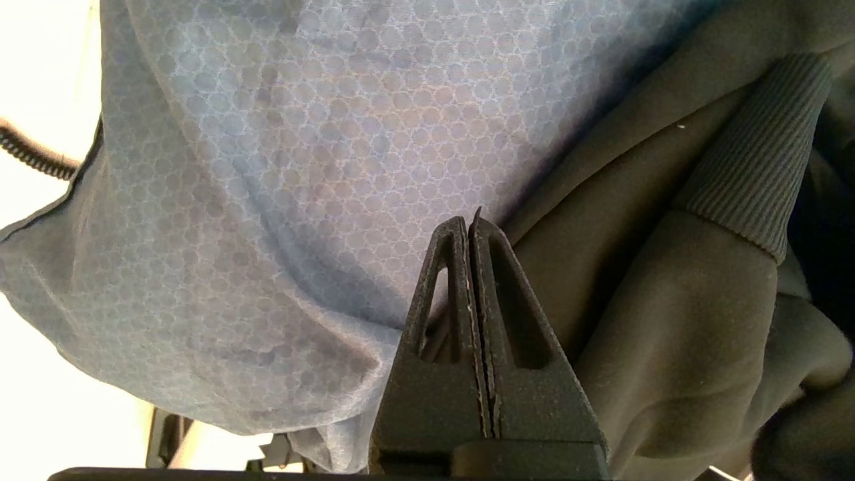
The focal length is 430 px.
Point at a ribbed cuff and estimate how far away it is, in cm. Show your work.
Location: (740, 189)
Endpoints: (729, 229), (821, 59)
Size in the image = √((821 - 729)² + (229 - 59)²) = 193 px
Actual size ≈ 6.9 cm
Depth = focal length · actual size / size in the image = 430 · 6.9 / 193 = 15.4 cm
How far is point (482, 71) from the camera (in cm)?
16.2
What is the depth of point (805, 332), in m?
0.201
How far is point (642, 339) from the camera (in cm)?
16.2
